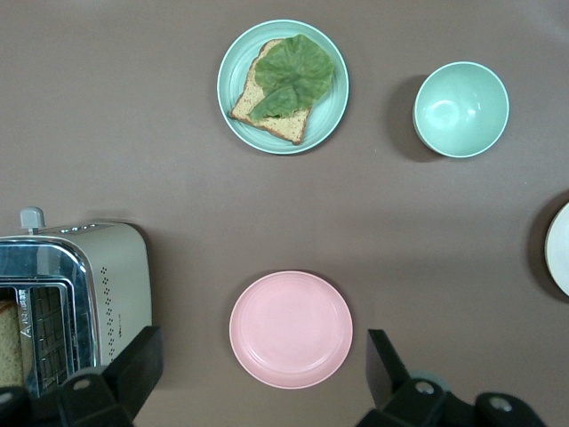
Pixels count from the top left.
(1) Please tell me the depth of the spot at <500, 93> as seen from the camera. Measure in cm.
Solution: 49.1
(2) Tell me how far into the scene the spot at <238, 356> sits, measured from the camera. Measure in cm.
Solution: 55.9
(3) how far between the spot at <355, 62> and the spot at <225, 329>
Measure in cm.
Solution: 48.1
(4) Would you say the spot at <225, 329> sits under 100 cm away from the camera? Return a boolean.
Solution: true
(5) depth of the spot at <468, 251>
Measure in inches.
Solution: 22.0
